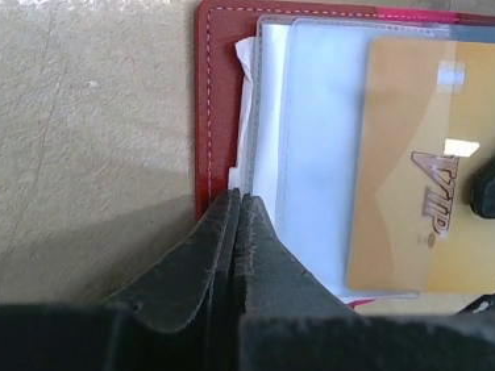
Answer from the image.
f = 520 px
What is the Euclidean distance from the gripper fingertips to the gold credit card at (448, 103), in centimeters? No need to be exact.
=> 7 centimeters
